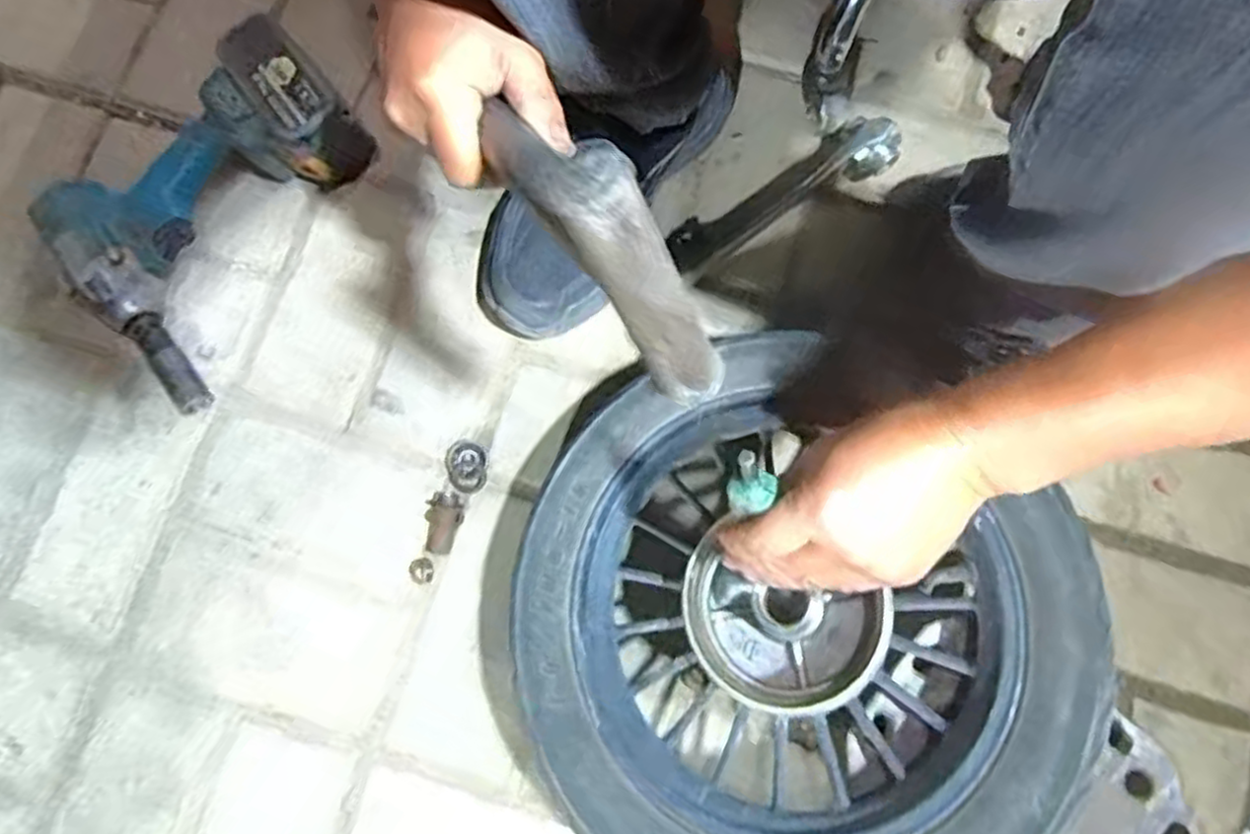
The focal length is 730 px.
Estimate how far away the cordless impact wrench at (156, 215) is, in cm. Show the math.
Edges: (101, 319), (345, 102)
True span across the line of sight ~ 24.8 cm
Apparent span = sqrt((345 - 101)**2 + (319 - 102)**2) = 327 px
Distance from the camera = focal length * true span / apparent span = 730 * 24.8 / 327 = 55.4 cm
